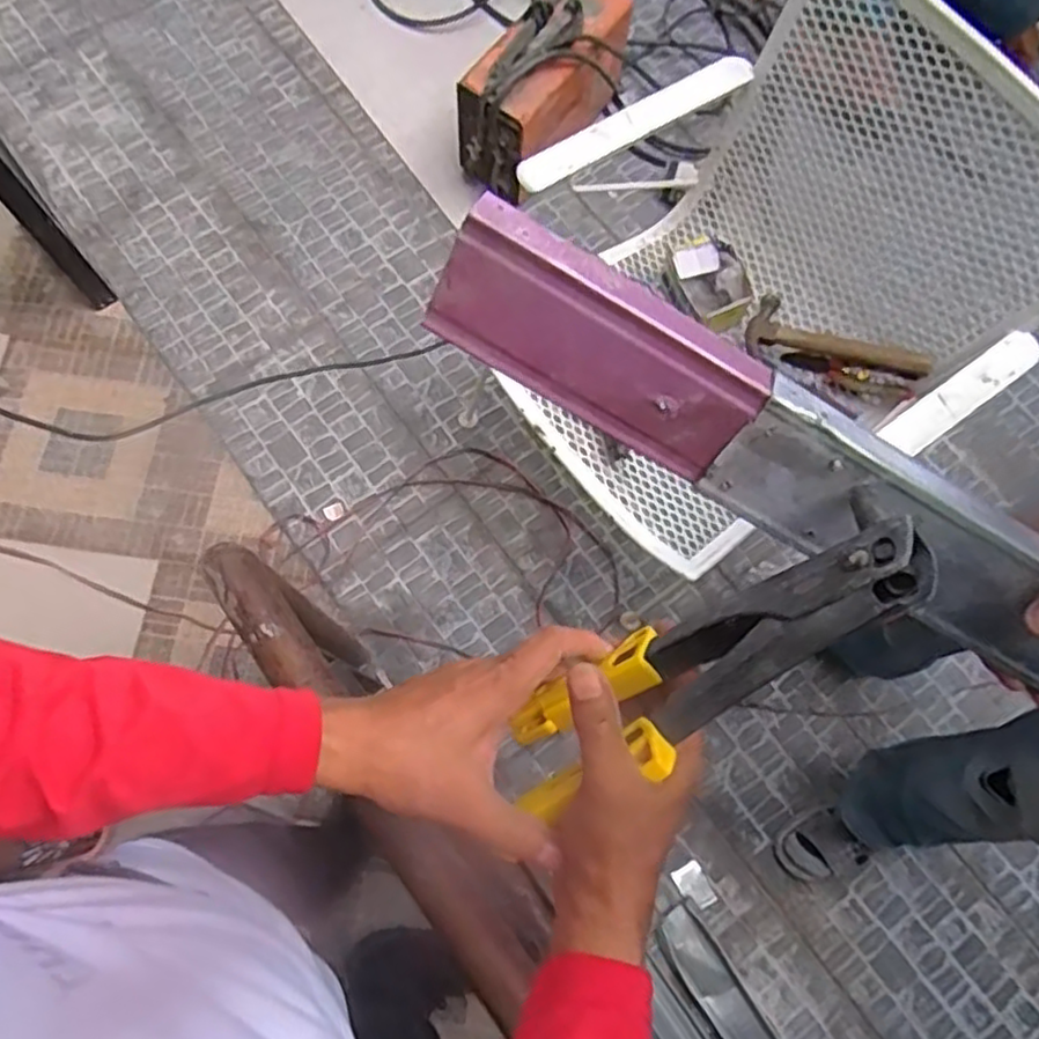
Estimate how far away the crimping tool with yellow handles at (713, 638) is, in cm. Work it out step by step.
Edge pixels: (516, 802), (923, 546)
Actual size parallel to the image plane ≈ 24.1 cm
Size in the image = √((923 - 516)² + (802 - 546)²) = 481 px
Focal length ≈ 780 px
Depth = focal length × actual size / size in the image = 780 × 24.1 / 481 = 39.1 cm
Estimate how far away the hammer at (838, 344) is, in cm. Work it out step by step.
Edge pixels: (745, 331), (933, 362)
Actual size parallel to the image plane ≈ 28.7 cm
Size in the image = √((933 - 745)² + (362 - 331)²) = 191 px
Depth = focal length × actual size / size in the image = 780 × 28.7 / 191 = 117.2 cm
